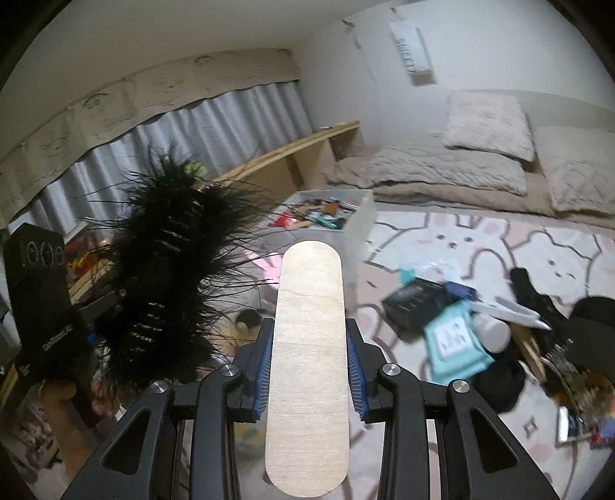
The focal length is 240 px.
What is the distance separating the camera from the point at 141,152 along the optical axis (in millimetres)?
704

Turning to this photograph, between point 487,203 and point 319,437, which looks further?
point 487,203

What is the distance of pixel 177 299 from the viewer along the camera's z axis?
143 mm

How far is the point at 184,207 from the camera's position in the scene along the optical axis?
0.450 ft

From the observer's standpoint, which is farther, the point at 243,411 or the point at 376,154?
the point at 376,154

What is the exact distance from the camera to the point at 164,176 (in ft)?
0.400

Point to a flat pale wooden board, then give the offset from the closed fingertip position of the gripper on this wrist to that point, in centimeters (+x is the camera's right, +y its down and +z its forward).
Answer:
[309, 339], offset (-0.1, -0.3, -2.6)

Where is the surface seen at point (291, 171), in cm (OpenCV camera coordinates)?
(-9.7, -50.6, 122.2)

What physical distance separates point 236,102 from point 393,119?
32.48 inches

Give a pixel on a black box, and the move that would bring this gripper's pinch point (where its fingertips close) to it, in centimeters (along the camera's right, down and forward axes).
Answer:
(415,304), offset (18.4, 3.3, 25.4)

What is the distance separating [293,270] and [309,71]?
1536mm

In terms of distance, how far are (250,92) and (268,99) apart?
0.122m

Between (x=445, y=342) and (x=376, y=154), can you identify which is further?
(x=376, y=154)

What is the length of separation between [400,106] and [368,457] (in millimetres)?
1370

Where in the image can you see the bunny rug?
(519, 246)

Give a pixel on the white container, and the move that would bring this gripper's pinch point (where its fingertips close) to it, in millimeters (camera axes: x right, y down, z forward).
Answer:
[358,223], offset (138, -155, 538)

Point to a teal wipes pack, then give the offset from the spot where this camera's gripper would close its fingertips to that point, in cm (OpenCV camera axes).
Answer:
(456, 339), offset (23.8, 8.5, 19.3)

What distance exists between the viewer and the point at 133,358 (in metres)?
0.128

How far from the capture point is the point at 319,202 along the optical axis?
2.747 feet

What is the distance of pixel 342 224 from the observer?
0.670m

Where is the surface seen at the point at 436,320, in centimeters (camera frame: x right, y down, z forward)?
(22.9, 10.1, 37.8)

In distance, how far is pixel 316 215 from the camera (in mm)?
735
